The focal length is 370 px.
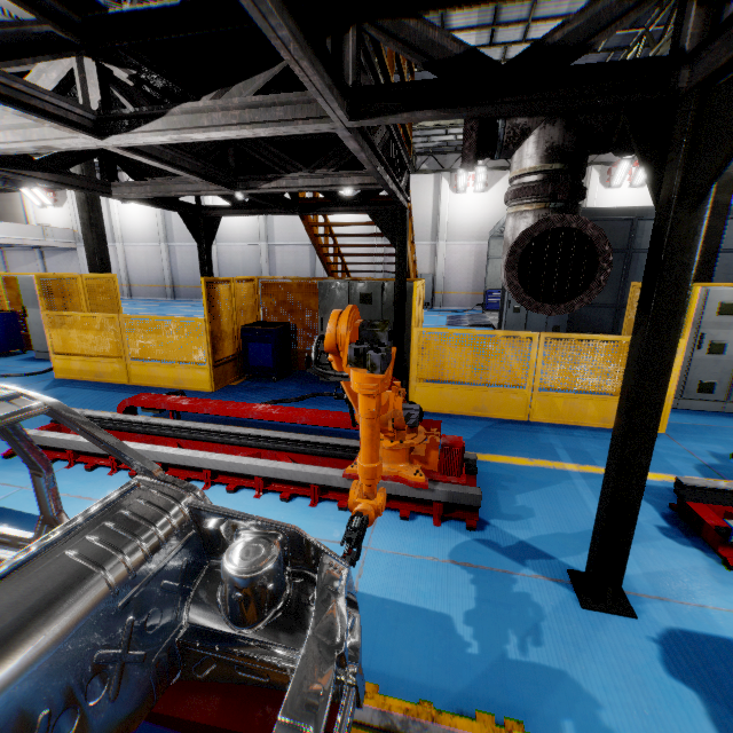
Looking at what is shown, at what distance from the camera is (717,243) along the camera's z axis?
733 cm

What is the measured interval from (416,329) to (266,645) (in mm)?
5060

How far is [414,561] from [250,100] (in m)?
3.80

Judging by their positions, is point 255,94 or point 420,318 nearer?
point 255,94

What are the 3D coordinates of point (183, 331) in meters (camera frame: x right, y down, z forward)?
(-3.62, -0.69, 7.27)

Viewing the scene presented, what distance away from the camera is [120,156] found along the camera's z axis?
5.09m

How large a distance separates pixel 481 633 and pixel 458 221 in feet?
75.2

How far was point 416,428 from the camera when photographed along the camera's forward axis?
3.82 metres

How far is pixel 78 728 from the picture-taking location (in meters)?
1.32

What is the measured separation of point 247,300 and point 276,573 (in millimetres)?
7556

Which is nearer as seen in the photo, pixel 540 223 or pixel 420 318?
pixel 540 223

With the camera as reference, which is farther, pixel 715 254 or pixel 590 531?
pixel 715 254

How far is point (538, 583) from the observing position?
2.97m

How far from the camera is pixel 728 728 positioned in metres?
2.04

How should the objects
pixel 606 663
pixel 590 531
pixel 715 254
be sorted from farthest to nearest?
1. pixel 715 254
2. pixel 590 531
3. pixel 606 663

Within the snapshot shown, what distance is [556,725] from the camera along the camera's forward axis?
2041 mm

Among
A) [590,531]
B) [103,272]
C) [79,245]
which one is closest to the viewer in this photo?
[590,531]

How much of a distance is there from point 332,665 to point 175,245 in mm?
30611

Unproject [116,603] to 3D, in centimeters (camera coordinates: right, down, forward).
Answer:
(-103, 97, 150)

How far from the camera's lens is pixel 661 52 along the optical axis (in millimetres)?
9602

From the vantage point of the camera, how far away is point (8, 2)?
224 centimetres

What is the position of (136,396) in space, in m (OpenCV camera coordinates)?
(-3.35, 0.44, 5.34)

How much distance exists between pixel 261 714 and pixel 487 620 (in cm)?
166
